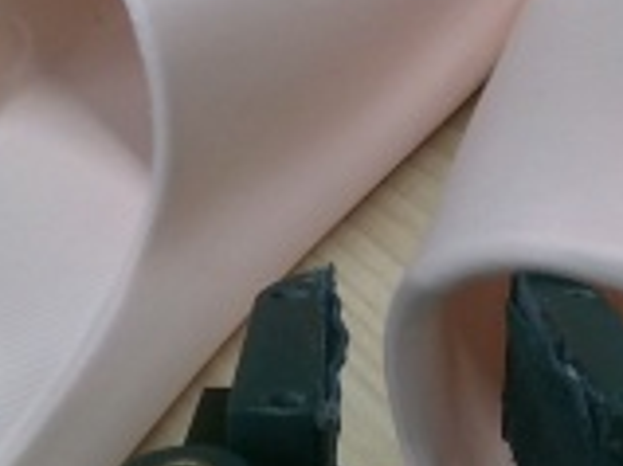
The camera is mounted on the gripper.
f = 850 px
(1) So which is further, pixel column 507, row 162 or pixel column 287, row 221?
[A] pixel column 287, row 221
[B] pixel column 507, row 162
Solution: [A] pixel column 287, row 221
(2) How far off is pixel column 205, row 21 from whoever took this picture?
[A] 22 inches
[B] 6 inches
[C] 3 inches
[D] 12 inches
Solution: [B] 6 inches
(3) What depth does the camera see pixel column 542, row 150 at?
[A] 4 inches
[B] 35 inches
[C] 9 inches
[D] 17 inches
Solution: [A] 4 inches
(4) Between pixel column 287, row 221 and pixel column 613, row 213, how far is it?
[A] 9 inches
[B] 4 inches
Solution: [B] 4 inches
